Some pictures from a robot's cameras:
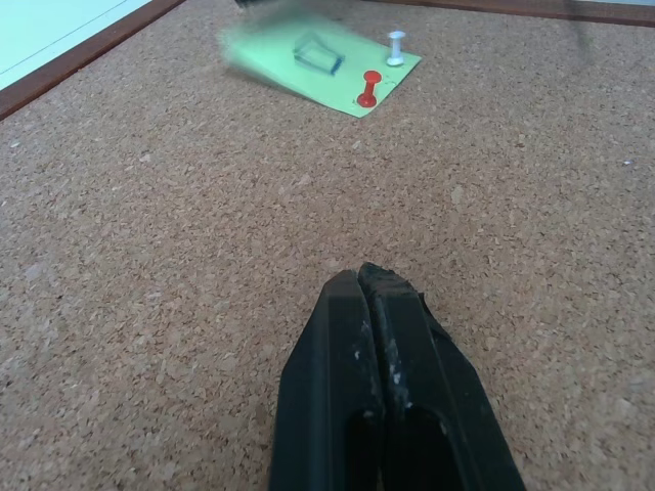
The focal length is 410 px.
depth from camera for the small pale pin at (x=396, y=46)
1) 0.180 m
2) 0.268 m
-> 1
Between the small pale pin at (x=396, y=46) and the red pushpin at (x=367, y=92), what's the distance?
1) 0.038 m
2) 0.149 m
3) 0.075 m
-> 1
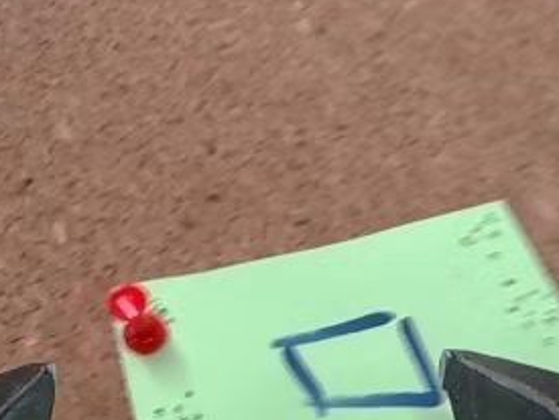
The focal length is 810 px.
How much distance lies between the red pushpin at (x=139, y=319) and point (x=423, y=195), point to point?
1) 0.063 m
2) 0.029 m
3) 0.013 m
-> 1
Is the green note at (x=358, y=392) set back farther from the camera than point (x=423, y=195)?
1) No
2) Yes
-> 1
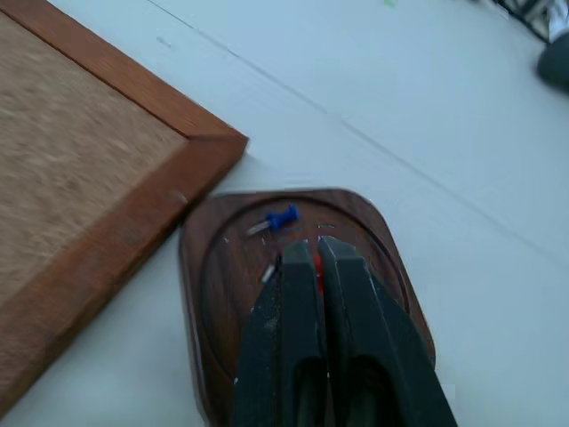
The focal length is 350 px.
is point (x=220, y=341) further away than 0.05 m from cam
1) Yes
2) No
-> 1
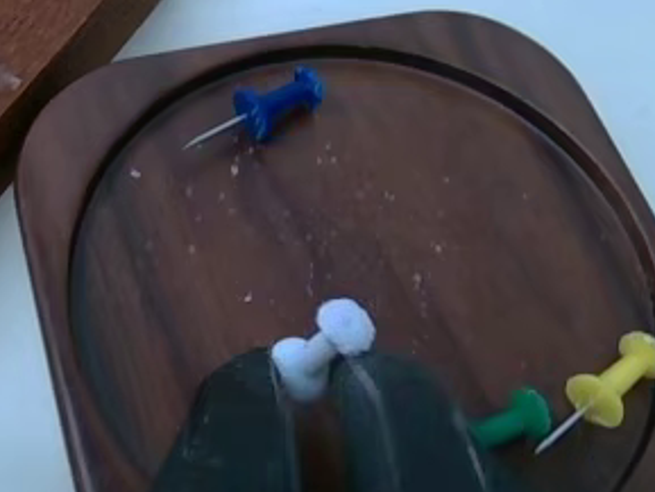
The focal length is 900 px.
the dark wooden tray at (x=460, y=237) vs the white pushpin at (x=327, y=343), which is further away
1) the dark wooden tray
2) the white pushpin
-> 1
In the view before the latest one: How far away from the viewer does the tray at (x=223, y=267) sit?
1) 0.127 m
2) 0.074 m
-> 1
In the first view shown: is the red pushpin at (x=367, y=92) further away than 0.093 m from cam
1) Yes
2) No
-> 1
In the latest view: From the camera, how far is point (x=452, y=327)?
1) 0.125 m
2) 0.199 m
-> 1
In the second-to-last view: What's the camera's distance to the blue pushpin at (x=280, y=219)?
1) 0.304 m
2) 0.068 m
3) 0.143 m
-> 3
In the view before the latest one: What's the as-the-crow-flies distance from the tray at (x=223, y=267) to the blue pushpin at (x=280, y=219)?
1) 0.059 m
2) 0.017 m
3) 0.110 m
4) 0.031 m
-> 4
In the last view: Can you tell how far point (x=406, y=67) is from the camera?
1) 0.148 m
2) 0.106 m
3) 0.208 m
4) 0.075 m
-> 1
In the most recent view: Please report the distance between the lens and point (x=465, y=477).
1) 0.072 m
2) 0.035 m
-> 1
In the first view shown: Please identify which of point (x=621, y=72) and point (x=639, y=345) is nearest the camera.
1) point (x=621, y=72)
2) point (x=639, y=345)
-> 2
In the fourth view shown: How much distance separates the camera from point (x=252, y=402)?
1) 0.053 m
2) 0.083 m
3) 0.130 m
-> 2
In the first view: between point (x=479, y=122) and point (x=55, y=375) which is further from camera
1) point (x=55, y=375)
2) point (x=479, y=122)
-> 2
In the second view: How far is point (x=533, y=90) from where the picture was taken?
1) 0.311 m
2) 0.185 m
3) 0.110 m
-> 2
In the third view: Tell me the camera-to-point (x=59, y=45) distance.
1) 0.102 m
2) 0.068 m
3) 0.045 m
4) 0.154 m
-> 4
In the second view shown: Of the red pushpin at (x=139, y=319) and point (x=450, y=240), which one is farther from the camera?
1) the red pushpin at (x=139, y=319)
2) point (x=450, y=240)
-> 2
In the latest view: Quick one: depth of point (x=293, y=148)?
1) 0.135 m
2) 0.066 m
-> 1
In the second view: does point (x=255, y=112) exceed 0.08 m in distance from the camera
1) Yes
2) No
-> 1
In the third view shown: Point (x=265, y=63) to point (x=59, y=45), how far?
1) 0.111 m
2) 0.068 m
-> 1
